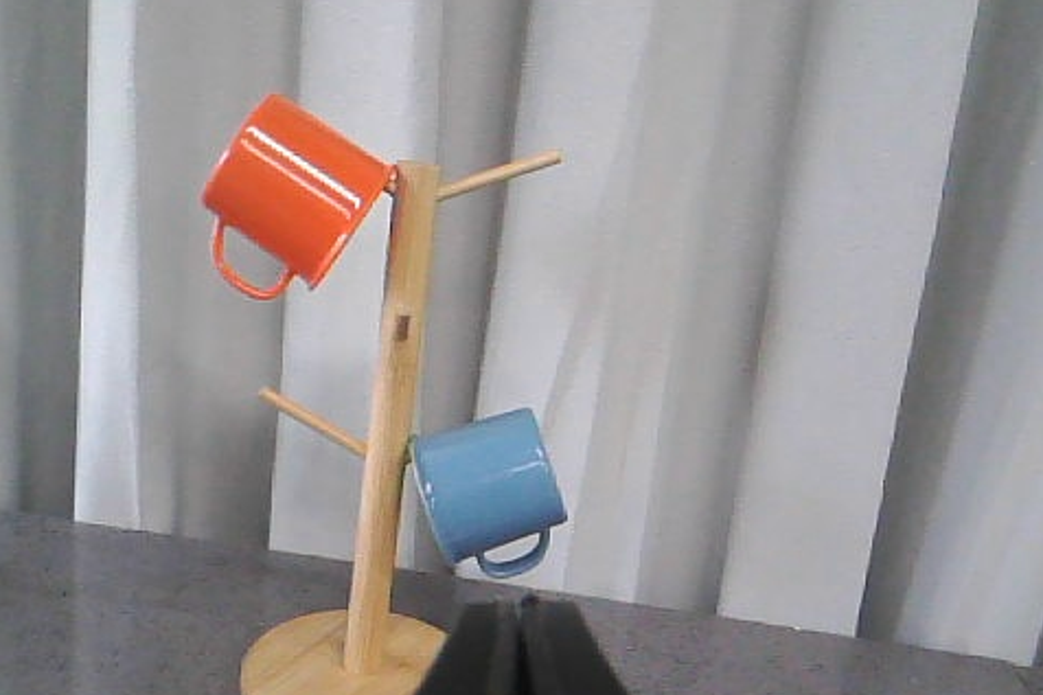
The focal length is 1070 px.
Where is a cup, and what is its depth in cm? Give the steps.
Location: (485, 479)
Edges: (427, 519), (552, 477)
Size in pixels = √((552 − 427)² + (519 − 477)²) = 132 px
Real size ≈ 6.7 cm
Distance = focal length × real size / size in pixels = 1070 × 6.7 / 132 = 54.3 cm
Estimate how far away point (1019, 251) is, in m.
0.648
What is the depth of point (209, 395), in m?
0.745
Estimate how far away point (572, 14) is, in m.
0.633
